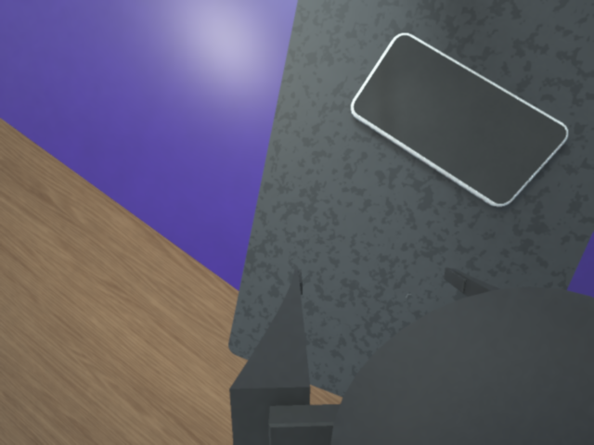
Q: Would the spot at (46, 437) be more than 420cm from the camera in this shot?
A: Nope
Q: Looking at this photo, is the phone located at (457, 120) farther from the camera than the spot at (120, 388)?
A: Nope
Q: Need depth of the spot at (92, 201) from the camera.
A: Around 137.5cm
Q: What distance separates the spot at (122, 150) from the camera?
A: Around 31.8cm
Q: Please compute the straight-line distance between the spot at (122, 150) and the phone located at (457, 120).
A: Around 35.3cm
Q: How far away from the viewer does the spot at (187, 388) sit?
A: Around 139.1cm
Q: What's the camera's distance to the spot at (549, 270)?
A: Around 23.2cm
Q: Estimate how far from the lens the spot at (421, 299) is.
A: Around 26.0cm
